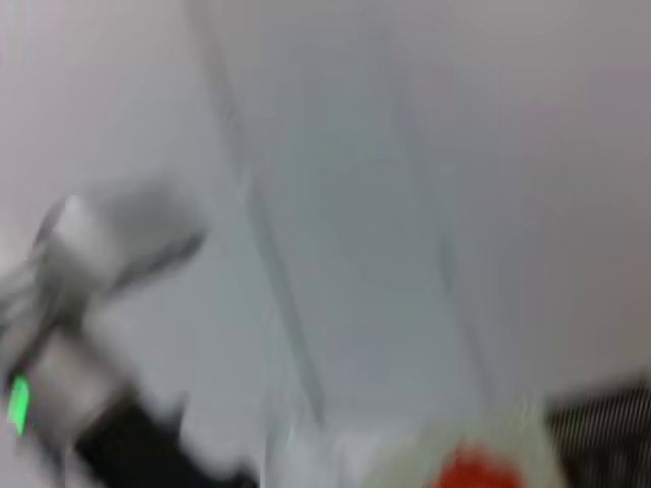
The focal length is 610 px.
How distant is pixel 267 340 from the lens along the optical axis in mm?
1023

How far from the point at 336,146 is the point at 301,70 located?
0.114 metres

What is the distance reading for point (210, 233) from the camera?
3.257ft

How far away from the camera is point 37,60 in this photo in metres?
0.891

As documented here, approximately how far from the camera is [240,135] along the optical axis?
3.233 feet

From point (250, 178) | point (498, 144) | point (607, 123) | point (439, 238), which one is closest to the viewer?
point (607, 123)

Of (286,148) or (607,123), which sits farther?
(286,148)

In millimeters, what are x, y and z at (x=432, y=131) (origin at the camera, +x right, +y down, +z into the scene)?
(109, -124, 672)

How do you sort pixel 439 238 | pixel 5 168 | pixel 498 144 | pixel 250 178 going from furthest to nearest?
1. pixel 250 178
2. pixel 5 168
3. pixel 439 238
4. pixel 498 144

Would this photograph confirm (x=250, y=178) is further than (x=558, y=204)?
Yes

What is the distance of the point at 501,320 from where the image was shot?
2.208ft

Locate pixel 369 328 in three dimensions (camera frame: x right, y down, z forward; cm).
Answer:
(5.3, 11.8, 87.0)

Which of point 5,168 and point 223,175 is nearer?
point 5,168

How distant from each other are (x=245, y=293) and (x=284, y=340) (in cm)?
10.5

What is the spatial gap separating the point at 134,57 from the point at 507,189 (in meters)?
0.631

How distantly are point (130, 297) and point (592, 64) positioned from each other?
0.688 m

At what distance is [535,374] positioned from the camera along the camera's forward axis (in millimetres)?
659

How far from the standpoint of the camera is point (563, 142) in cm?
55.7

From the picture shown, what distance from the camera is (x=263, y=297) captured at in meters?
1.030

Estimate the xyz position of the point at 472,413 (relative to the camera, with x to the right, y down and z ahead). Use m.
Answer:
(0.170, 0.204, 0.752)

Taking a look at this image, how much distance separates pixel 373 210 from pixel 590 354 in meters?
0.311

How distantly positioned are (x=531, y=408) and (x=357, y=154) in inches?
14.29

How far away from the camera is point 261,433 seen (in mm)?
994
